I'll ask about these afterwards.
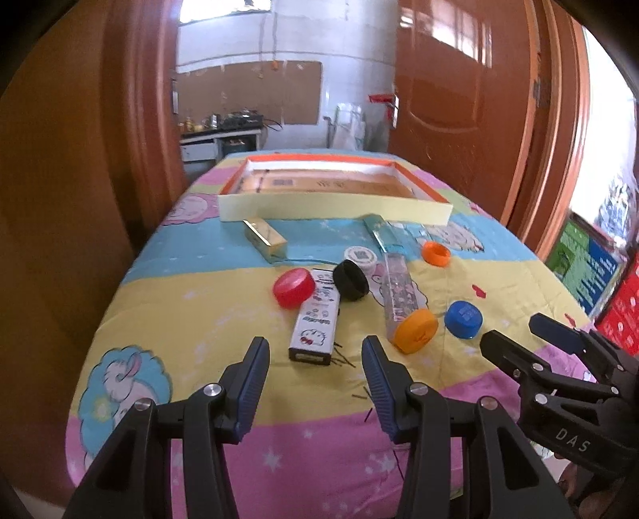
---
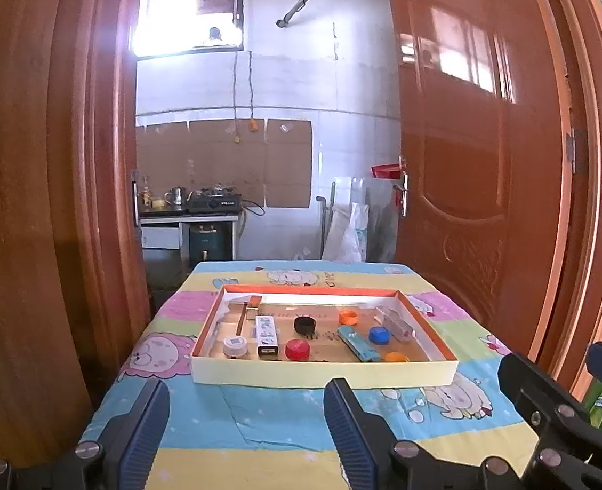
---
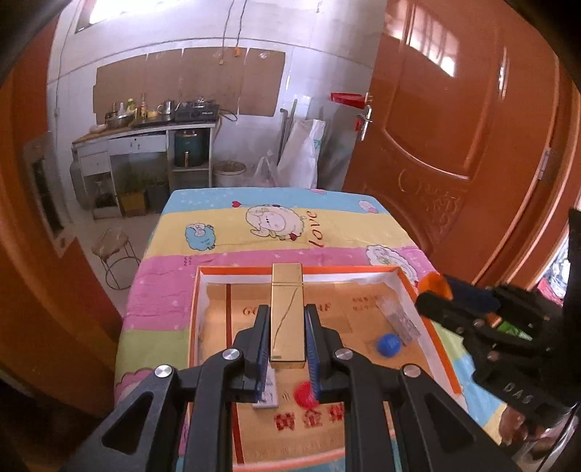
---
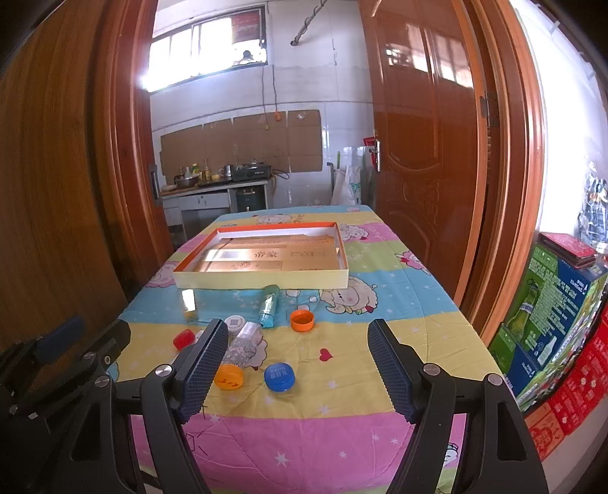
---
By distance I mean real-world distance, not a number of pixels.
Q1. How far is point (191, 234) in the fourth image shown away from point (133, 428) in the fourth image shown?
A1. 87.6 inches

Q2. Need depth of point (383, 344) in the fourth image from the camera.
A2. 3.6 inches

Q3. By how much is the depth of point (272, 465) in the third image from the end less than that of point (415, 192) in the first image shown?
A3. 6.5 inches

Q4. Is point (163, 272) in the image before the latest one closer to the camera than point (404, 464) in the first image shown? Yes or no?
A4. no

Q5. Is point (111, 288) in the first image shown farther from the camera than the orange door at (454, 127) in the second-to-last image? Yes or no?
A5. no

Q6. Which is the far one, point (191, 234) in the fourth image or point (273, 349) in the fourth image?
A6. point (191, 234) in the fourth image

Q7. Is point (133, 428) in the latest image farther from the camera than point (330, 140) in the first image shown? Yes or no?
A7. no

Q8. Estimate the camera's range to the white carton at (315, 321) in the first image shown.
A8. 5.9 inches

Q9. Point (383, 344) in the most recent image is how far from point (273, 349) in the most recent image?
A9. 7.4 inches

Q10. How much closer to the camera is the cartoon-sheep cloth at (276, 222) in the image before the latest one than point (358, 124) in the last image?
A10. 65.6 inches

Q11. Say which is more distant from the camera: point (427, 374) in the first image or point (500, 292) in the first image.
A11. point (500, 292) in the first image

